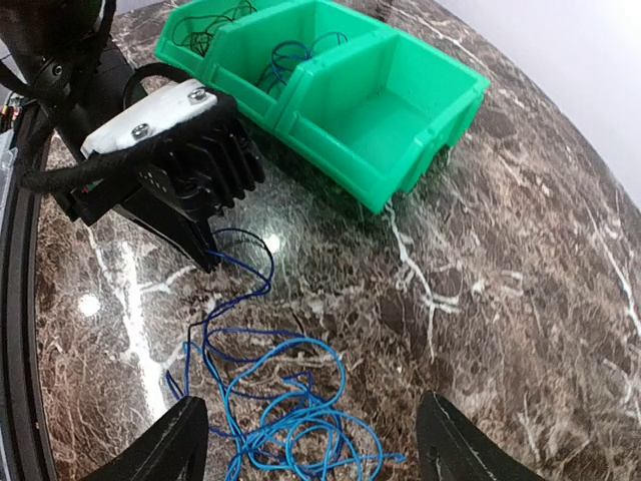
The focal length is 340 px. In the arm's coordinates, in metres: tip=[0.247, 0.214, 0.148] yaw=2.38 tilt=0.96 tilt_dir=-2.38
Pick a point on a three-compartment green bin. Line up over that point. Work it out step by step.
Three-compartment green bin: at (373, 105)
Where the gripper would land: (301, 416)
Gap right in the picture ≈ 0.077 m
Gap up in the picture ≈ 0.307 m
Picture right, in the arm's axes = (cos(yaw), sin(yaw)) = (cos(2.38), sin(2.38)) = (-0.724, 0.690)
Picture up, in the arm's axes = (-sin(yaw), cos(yaw)) = (-0.690, -0.724)
Move = gap right × picture right + gap up × picture up = 0.077 × (-0.724, 0.690) + 0.307 × (-0.690, -0.724) = (-0.268, -0.169) m
Target = tip + move = (0.247, 0.214) + (-0.268, -0.169) = (-0.021, 0.045) m
Distance to move = √((-0.268)² + (-0.169)²) = 0.317 m
Lined up before moving (within 0.02 m)? 0.317 ≥ 0.02, so no
